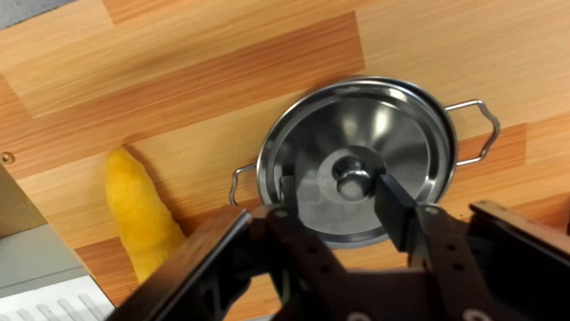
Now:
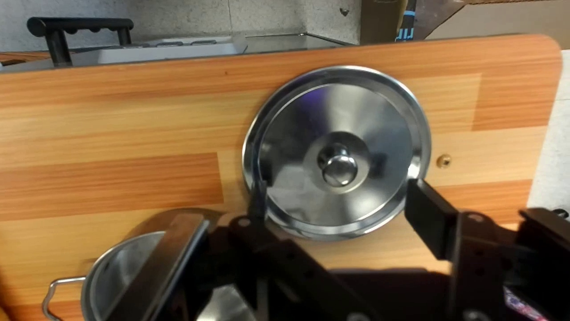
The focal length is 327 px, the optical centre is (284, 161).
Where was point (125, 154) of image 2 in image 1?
[270, 39]
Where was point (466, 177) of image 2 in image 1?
out of view
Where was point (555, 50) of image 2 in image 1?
out of view
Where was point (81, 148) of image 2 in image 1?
[229, 43]
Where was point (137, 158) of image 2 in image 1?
[282, 41]
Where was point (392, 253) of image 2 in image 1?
[553, 93]
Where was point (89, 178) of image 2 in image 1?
[239, 74]
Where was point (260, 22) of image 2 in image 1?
out of view
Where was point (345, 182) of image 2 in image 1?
moved
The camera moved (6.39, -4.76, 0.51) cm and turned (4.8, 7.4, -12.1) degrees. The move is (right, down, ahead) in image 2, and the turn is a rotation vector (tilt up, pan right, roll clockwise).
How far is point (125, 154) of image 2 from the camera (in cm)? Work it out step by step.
Match in image 1: (270, 39)
Lens distortion: small
With the camera's turn undone = (270, 39) rotated by (-4.8, -7.4, 12.1) degrees = (251, 64)
Shift in x = 251 - 125 = 126 px
Pixels from centre = 251 - 284 = -33 px
Depth = (focal length * move right - pixels from centre * move ahead) / shift = (327 * 6.39 - (-33) * 0.51) / 126 = (2089.53 - (-16.83)) / 126 = 2106.36 / 126 = 16.7 cm
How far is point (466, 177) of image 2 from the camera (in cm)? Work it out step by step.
Match in image 1: out of view, so can't triangulate
Depth by eye ≈ 17.8 cm
